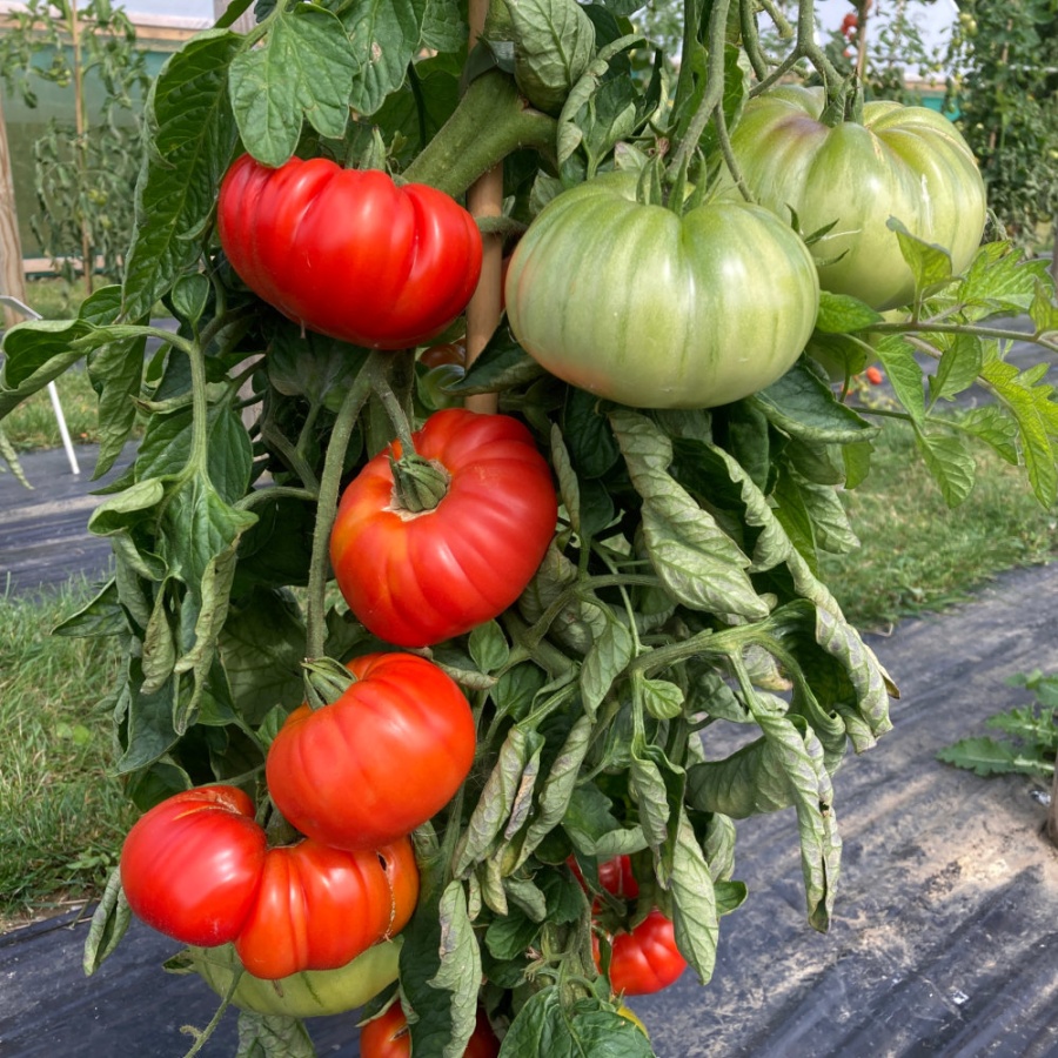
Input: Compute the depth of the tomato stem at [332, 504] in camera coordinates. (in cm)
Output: 61 centimeters.
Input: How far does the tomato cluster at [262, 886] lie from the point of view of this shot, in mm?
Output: 607 millimeters.
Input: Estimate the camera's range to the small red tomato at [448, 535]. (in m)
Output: 0.59 meters.
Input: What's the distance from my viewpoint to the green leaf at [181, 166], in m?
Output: 0.60 meters.
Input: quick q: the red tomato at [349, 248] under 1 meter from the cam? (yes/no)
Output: Yes.
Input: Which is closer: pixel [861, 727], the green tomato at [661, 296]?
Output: The green tomato at [661, 296].
